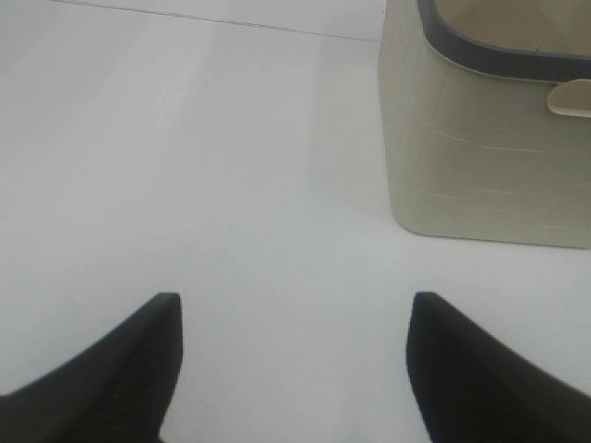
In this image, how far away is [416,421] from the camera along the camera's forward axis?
1.103 ft

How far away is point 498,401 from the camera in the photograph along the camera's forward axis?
0.076 metres

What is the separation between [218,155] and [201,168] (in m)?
0.026

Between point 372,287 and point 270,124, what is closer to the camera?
point 372,287

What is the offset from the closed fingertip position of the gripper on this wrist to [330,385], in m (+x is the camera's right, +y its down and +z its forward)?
(0.026, 0.104, 0.229)

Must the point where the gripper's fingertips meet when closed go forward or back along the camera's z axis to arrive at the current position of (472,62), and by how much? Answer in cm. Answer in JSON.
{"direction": "forward", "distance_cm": 18.2}

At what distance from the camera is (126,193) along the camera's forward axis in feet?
1.512

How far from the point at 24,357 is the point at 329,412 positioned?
0.231m

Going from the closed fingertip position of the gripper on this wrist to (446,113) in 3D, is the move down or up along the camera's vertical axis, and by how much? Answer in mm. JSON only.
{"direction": "up", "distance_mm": 98}

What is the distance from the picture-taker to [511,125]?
1.098 ft

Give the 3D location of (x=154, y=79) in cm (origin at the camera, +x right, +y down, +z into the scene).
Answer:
(-17.7, -15.8, 58.4)

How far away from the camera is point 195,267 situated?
410 millimetres

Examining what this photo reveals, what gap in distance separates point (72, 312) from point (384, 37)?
45.8cm

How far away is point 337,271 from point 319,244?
34mm

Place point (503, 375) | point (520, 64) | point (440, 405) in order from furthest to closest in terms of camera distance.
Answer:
point (520, 64), point (440, 405), point (503, 375)

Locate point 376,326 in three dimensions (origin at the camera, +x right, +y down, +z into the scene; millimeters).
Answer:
(67, 100, 383)

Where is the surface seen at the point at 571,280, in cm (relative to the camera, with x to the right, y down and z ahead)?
(25.1, 6.8, 42.5)

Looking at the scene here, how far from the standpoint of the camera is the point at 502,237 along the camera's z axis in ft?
1.437

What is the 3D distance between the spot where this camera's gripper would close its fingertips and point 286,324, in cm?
26.7

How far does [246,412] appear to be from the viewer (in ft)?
1.096

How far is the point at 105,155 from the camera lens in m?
0.493

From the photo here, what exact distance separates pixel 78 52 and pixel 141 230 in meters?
0.321

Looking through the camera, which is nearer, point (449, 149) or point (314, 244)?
point (449, 149)

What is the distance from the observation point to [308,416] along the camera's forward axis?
13.16 inches

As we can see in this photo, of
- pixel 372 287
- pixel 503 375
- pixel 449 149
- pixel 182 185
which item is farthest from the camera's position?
pixel 182 185

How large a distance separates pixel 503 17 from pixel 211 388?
561 mm

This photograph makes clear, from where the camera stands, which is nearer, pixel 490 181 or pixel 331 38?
pixel 490 181
